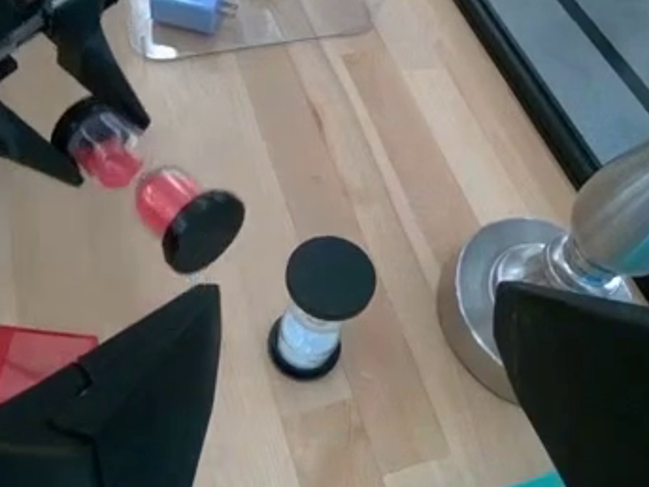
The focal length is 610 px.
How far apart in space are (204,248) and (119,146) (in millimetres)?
70

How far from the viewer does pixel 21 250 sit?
0.397 meters

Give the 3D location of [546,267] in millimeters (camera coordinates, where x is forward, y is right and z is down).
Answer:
(377, 135, 14)

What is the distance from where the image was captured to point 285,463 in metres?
0.361

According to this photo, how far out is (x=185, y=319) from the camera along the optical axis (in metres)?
0.088

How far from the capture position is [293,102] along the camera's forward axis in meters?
0.507

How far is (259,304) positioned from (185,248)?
0.131 m

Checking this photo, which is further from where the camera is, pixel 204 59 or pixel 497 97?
pixel 497 97

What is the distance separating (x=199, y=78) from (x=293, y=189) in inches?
5.25

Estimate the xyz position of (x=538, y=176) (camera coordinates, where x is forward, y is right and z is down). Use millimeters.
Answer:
(513, 178, -56)

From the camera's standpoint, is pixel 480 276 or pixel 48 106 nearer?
pixel 480 276

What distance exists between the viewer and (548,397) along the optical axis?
9.1 cm

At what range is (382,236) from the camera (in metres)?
0.454

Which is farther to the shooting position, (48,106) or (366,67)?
(366,67)

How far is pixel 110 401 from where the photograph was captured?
0.211 feet

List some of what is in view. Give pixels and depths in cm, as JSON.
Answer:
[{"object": "small black-capped hourglass", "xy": [319, 308], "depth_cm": 30.5}]

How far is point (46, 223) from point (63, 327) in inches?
3.08

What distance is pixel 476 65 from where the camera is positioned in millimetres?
573
